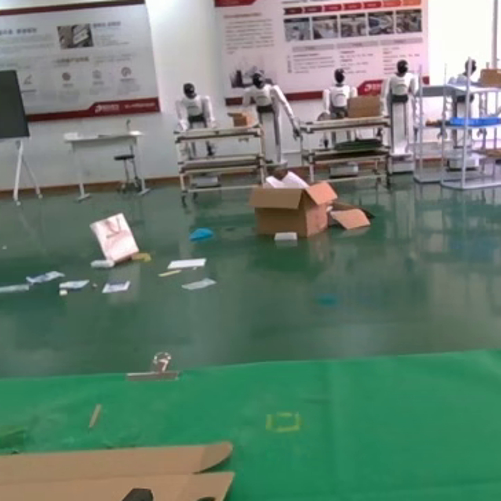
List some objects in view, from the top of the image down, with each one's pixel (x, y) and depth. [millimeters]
- white humanoid robot: [398, 91]; 6779 mm
- white humanoid robot: [336, 98]; 6806 mm
- white humanoid robot: [269, 99]; 6753 mm
- white humanoid robot: [193, 110]; 6815 mm
- white desk: [76, 141]; 6815 mm
- metal cart: [342, 163]; 6926 mm
- metal cart: [196, 176]; 6897 mm
- flattened brown cardboard box: [303, 212]; 4373 mm

